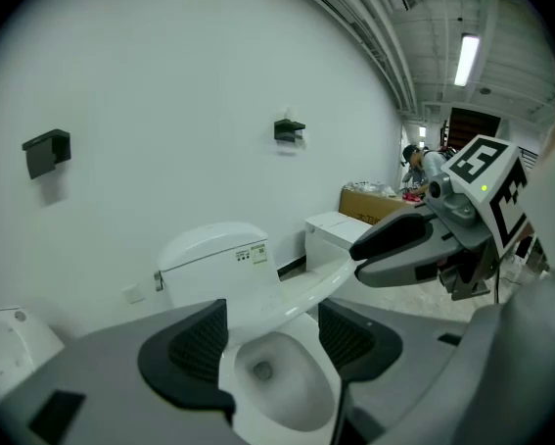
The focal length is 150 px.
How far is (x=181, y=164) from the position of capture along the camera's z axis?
0.55m

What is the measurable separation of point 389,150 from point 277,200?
3049 millimetres

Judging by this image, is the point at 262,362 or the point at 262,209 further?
the point at 262,209

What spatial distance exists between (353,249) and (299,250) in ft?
3.66

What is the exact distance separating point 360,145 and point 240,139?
5.041ft

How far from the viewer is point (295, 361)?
1.215 feet

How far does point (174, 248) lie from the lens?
0.39 m

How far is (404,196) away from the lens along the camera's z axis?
4.183 feet

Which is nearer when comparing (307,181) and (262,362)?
(262,362)

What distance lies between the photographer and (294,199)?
1.05 metres

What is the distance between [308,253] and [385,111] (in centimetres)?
294.2

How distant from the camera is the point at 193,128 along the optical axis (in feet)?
1.73

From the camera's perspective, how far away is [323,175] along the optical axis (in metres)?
1.20

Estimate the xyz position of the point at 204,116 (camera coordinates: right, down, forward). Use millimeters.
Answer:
(-321, -476, 537)

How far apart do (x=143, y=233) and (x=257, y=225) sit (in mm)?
613

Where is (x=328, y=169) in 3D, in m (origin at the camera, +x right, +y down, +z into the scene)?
(0.444, -0.468, 1.221)

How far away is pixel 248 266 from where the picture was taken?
0.50 meters

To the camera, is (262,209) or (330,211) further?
(330,211)

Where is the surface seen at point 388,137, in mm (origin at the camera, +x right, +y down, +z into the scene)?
(2145, -1663, 2279)

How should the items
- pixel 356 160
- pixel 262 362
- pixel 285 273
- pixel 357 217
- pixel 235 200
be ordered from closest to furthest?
1. pixel 262 362
2. pixel 235 200
3. pixel 285 273
4. pixel 357 217
5. pixel 356 160

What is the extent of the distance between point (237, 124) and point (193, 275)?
69.6 centimetres

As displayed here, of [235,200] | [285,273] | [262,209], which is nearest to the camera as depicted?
[235,200]

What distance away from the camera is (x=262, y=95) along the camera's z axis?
668 millimetres
